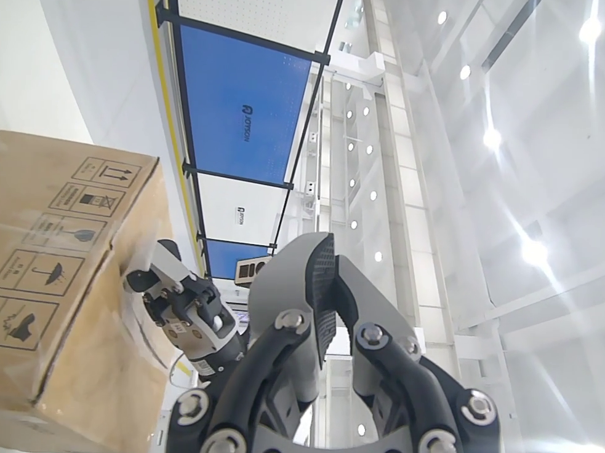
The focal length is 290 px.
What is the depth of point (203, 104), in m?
2.461
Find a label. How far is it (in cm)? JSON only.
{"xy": [108, 172], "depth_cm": 25.7}
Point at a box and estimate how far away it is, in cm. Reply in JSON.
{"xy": [45, 359], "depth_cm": 16.3}
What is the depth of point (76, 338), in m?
0.190
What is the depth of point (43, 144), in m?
0.253
